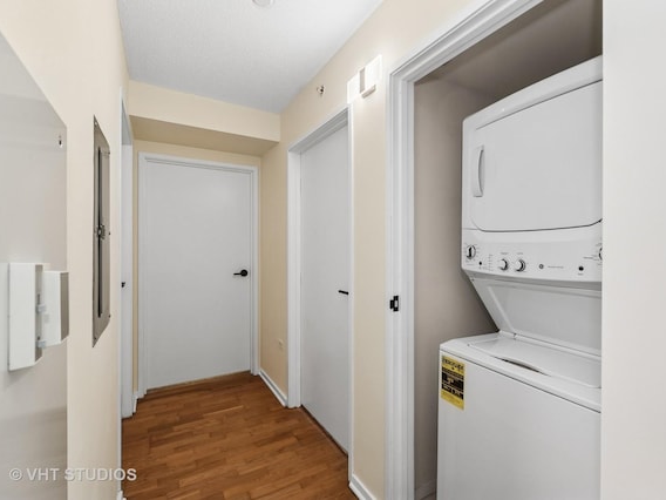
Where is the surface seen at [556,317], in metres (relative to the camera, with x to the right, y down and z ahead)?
(0.85, 0.26, 1.28)

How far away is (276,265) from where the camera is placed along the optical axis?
9.80ft

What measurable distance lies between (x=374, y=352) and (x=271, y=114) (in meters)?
2.15

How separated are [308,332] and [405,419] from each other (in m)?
1.20

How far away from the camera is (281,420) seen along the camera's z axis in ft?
8.19

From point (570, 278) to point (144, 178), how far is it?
308 cm

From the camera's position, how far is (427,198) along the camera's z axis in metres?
1.70

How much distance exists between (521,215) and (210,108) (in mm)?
2335

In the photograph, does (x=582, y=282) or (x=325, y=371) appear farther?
(x=325, y=371)

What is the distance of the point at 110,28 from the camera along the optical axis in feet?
4.64

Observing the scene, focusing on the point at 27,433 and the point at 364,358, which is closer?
the point at 27,433

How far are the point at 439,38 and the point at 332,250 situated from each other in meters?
1.35

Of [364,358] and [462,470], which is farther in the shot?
[364,358]

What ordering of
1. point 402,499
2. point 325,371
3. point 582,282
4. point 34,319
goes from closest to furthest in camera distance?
point 34,319, point 582,282, point 402,499, point 325,371

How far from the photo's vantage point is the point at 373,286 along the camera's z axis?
167cm

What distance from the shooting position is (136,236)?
292 cm

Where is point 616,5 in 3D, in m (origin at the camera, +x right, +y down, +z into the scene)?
(0.62, -0.54, 0.73)

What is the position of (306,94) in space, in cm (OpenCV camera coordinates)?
(-18, -109, 241)

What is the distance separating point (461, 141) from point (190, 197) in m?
2.38

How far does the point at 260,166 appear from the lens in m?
3.37

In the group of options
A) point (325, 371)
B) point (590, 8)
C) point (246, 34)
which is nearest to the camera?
point (590, 8)

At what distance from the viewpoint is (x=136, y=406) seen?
2.72 m

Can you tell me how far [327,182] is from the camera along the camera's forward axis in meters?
2.33
